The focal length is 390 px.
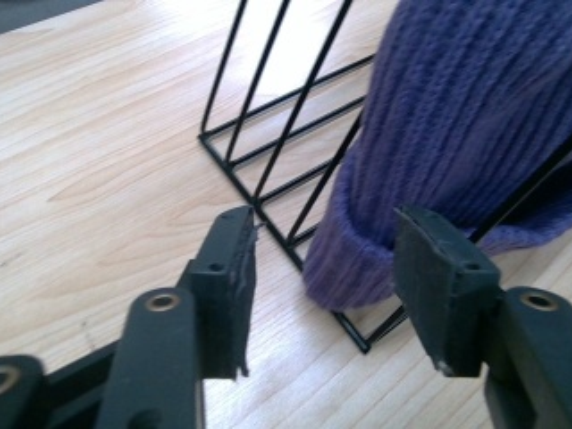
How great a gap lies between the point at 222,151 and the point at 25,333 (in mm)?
141

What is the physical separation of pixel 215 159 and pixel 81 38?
17.2cm

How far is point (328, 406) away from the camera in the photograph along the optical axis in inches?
6.58

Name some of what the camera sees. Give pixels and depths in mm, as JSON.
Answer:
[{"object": "rack", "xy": [265, 117], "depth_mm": 259}]

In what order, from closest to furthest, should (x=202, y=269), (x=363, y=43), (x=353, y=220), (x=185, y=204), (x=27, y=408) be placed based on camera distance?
(x=27, y=408) < (x=202, y=269) < (x=353, y=220) < (x=185, y=204) < (x=363, y=43)

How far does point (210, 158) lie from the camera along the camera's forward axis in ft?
0.785

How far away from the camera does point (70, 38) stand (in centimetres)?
30.3

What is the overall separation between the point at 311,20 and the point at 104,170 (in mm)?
207

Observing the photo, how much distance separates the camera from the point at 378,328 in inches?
6.90

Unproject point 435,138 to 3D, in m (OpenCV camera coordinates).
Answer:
(0.044, -0.022, 0.114)

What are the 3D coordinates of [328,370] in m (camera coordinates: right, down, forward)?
(0.019, 0.071, 0.175)

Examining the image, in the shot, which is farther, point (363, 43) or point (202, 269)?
point (363, 43)

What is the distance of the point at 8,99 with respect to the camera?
0.265 m

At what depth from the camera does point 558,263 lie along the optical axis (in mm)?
204

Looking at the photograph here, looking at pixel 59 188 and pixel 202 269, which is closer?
pixel 202 269

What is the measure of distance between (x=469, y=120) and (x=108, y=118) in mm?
227

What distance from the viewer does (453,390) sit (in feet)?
0.560

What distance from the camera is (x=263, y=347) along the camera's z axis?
18.0 centimetres
